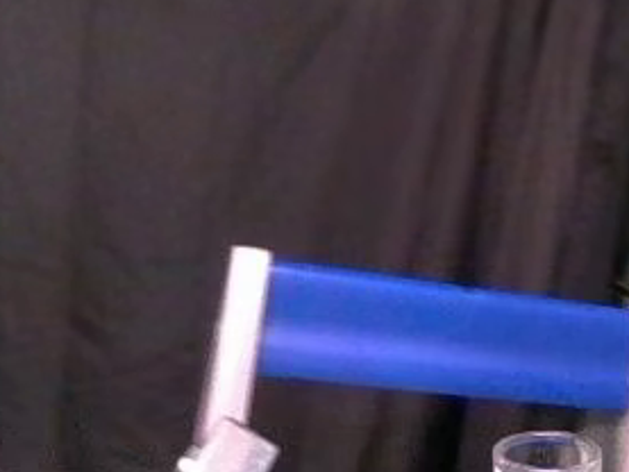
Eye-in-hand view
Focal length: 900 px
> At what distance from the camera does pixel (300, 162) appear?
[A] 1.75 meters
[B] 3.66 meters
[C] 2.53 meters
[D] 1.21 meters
D
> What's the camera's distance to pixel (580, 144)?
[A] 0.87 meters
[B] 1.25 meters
A
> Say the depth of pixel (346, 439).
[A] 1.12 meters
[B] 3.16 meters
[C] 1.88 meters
A
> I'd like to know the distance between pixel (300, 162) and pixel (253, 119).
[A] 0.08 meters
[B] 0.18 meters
A
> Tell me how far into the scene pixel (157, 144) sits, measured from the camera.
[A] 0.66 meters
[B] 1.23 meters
B
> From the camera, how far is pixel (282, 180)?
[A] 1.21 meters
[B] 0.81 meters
A
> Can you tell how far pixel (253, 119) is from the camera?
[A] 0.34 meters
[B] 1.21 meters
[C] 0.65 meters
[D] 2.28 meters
B
